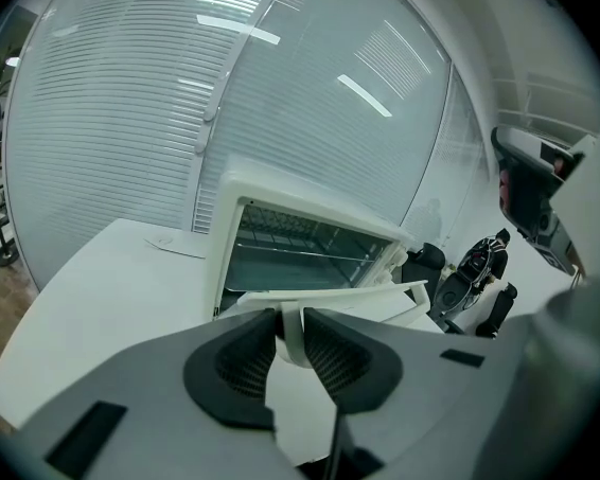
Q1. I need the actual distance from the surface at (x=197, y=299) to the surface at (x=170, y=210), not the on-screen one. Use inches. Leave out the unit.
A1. 13.1

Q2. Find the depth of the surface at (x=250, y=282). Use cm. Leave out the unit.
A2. 28.3

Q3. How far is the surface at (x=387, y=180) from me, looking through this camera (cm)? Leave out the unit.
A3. 69.9

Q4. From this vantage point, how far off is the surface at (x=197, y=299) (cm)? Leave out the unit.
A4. 28.6

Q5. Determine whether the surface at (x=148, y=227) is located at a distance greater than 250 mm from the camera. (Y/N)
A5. Y

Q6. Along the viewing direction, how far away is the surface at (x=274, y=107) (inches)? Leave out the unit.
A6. 15.7

